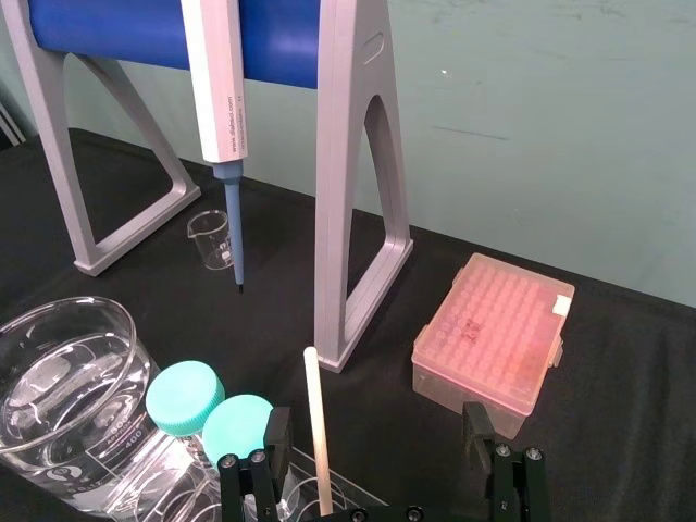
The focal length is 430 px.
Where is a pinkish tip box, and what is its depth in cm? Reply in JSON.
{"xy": [489, 345], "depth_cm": 29.6}
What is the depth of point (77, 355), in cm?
26.2
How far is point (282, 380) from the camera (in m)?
0.345
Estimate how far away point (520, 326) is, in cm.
30.6
